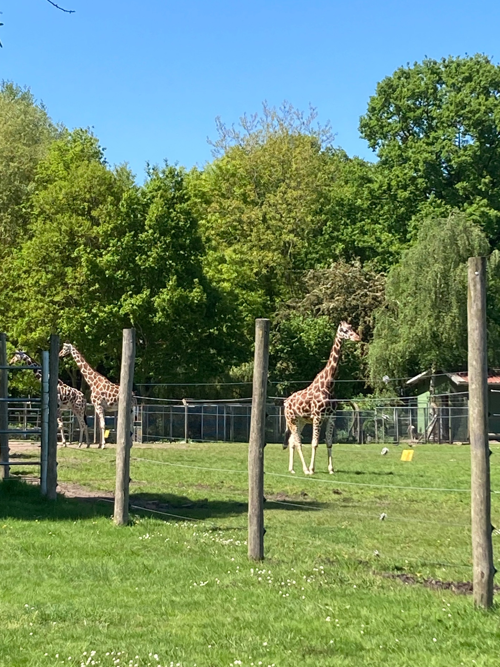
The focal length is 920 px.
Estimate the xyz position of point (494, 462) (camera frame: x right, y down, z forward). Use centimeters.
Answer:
(659, 346, 2468)

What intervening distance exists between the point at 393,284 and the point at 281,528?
33252 millimetres

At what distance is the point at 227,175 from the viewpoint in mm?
54819

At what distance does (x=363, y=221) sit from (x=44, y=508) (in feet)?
134

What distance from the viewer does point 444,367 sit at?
42.1m

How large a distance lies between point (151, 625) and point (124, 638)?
381 mm

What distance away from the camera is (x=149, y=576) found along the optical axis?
8.21 metres

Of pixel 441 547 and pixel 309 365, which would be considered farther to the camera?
pixel 309 365

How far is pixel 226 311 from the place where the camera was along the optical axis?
41716 millimetres

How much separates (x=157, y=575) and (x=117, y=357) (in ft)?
115

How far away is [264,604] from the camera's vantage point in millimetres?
7170

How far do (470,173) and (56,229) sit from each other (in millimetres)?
21143

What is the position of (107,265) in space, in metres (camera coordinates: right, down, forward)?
(-6.18, -2.97, 39.78)

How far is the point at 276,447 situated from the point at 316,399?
35.9 ft

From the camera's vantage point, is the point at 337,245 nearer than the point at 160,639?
No

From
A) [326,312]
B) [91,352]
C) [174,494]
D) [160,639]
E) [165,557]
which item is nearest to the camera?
[160,639]

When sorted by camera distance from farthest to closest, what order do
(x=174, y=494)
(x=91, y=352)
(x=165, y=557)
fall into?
(x=91, y=352) → (x=174, y=494) → (x=165, y=557)

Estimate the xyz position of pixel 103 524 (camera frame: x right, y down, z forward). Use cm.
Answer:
(-177, 231, 1107)

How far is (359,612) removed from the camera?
6840 mm

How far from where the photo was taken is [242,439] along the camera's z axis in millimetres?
35778

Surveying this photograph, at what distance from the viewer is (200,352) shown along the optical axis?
40.8 metres

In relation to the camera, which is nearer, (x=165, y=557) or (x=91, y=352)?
(x=165, y=557)

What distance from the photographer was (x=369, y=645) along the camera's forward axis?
6.03 metres
